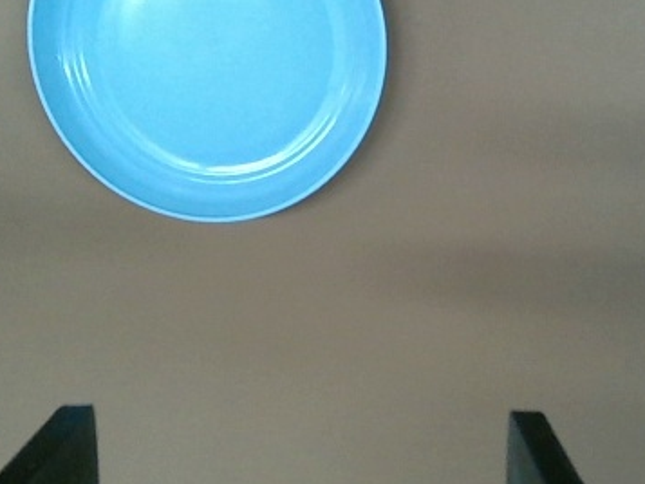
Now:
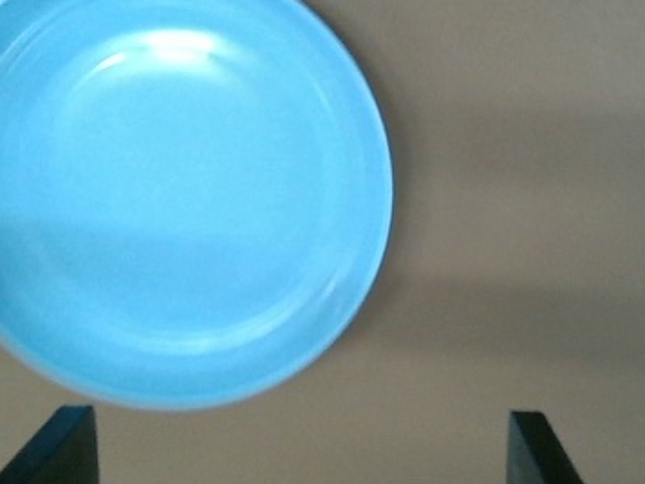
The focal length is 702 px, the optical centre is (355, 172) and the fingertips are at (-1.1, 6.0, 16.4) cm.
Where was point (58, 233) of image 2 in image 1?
[127, 92]
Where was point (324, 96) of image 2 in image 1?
out of view
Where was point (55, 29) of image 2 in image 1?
out of view
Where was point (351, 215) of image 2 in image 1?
[355, 68]
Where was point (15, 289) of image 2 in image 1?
[95, 134]
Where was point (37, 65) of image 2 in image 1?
out of view
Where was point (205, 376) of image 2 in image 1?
[241, 200]
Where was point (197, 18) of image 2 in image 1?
out of view
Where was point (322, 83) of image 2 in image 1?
out of view
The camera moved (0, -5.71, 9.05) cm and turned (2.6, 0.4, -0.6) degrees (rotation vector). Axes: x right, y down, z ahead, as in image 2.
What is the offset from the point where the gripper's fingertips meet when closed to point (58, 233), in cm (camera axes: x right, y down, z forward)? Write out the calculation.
In image 1: (127, 92)
Lens distortion: small
Corrected for the turn = (127, 92) rotated by (-2.6, -0.4, 0.6) degrees = (123, 122)
Disparity in y = 122 − 233 = -111 px
Pixels from centre = 122 − 172 = -50 px
Depth = (focal length × move down − pixels from centre × move ahead) / disparity = (702 × (-5.71) − (-50) × 9.05) / (-111) = (-4008.42 − (-452.5)) / (-111) = -3555.92 / (-111) = 32.0 cm
Right of the camera = (x − centre x) × depth / focal length = (58 − 355) × 32.0 / 702 = -13.5 cm
Down from the camera = (y − centre y) × depth / focal length = (233 − 172) × 32.0 / 702 = 2.8 cm
From the fingertips = (right, down, depth) − fingertips = (-13.5, 2.8, 32.0) − (-1.1, 6.0, 16.4) = (-12.4, -3.2, 15.6) cm
Between the fingers? no
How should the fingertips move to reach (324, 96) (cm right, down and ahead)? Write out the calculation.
In image 1: out of view, so can't triangulate
Depth by eye ≈ 29.7 cm
Right of the camera = (x − centre x) × depth / focal length = (324 − 355) × 29.7 / 702 = -1.3 cm
Down from the camera = (y − centre y) × depth / focal length = (96 − 172) × 29.7 / 702 = -3.2 cm
From the fingertips = (right, down, depth) − fingertips = (-1.3, -3.2, 29.7) − (-1.1, 6.0, 16.4) = (-0.2, -9.2, 13.3) cm
Between the fingers? no
